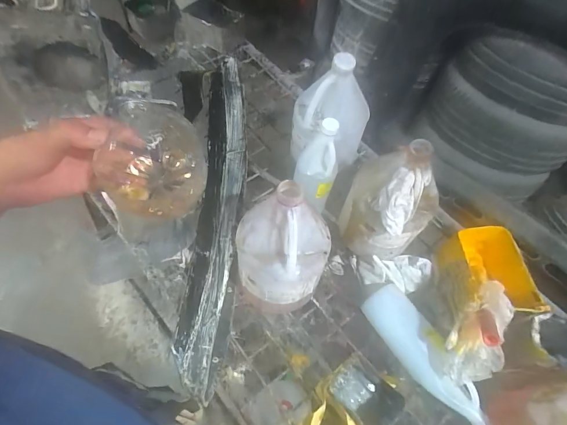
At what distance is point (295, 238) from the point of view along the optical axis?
0.52 meters

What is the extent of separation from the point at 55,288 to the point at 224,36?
1159 millimetres

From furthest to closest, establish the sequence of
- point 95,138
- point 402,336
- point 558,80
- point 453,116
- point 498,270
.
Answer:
point 453,116
point 558,80
point 498,270
point 402,336
point 95,138

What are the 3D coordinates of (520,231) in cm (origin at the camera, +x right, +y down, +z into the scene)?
(88.5, 7.2, 129.8)

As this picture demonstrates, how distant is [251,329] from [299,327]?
0.300ft

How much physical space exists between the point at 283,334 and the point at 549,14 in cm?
128.0

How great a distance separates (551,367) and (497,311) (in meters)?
0.13

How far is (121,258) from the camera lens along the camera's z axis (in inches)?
55.49

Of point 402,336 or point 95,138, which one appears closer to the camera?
point 95,138

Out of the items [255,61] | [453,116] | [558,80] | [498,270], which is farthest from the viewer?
[453,116]

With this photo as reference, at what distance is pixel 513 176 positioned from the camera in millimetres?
1562

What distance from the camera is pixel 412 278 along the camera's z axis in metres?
0.72

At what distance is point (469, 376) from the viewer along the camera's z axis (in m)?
0.53

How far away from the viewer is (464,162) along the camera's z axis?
1690mm

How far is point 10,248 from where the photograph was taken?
1.46 m

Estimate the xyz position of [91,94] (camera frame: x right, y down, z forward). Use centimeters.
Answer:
(-37.4, -23.0, 67.8)

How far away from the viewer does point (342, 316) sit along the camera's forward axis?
0.68 metres

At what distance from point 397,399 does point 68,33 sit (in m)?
0.82

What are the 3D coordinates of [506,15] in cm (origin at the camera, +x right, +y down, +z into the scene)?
(74.8, -66.3, 116.9)

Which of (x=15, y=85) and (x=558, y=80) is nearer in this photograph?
(x=15, y=85)

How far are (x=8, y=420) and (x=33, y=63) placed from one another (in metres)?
0.58

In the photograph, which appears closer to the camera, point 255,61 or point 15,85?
point 15,85

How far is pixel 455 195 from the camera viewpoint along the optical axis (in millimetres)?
1408
